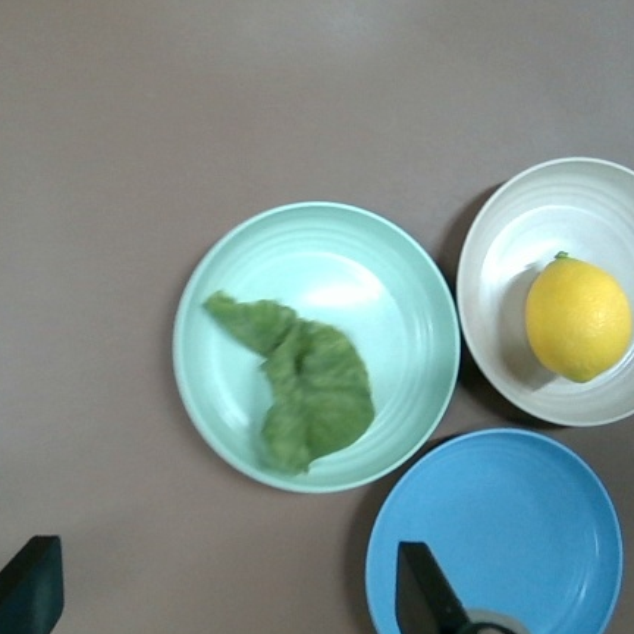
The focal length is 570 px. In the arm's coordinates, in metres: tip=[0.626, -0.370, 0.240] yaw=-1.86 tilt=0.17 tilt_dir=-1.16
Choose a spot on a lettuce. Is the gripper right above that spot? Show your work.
Lettuce: pixel (300, 385)
Where the gripper would land: (207, 448)
Gap right in the image ≈ 0.064 m
Gap up in the image ≈ 0.044 m
Image right, in the arm's axes = (cos(yaw), sin(yaw)) = (cos(-1.86), sin(-1.86)) = (-0.285, -0.958)
Image up, in the arm's axes = (-sin(yaw), cos(yaw)) = (0.958, -0.285)
Move = gap right × image right + gap up × image up = 0.064 × (-0.285, -0.958) + 0.044 × (0.958, -0.285) = (0.024, -0.074) m
Target = tip + move = (0.626, -0.370) + (0.024, -0.074) = (0.650, -0.444) m
Distance to move = √(0.024² + (-0.074)²) = 0.078 m
Lined up (within 0.02 m)? 0.078 ≥ 0.02, so no
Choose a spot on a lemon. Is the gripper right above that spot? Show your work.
Lemon: pixel (577, 320)
Where the gripper would land: (207, 448)
Gap right in the image ≈ 0.241 m
Gap up in the image ≈ 0.083 m
Image right, in the arm's axes = (cos(yaw), sin(yaw)) = (cos(-1.86), sin(-1.86)) = (-0.285, -0.958)
Image up, in the arm's axes = (-sin(yaw), cos(yaw)) = (0.958, -0.285)
Move = gap right × image right + gap up × image up = 0.241 × (-0.285, -0.958) + 0.083 × (0.958, -0.285) = (0.011, -0.255) m
Target = tip + move = (0.626, -0.370) + (0.011, -0.255) = (0.637, -0.625) m
Distance to move = √(0.011² + (-0.255)²) = 0.255 m
Lined up (within 0.02 m)? 0.255 ≥ 0.02, so no
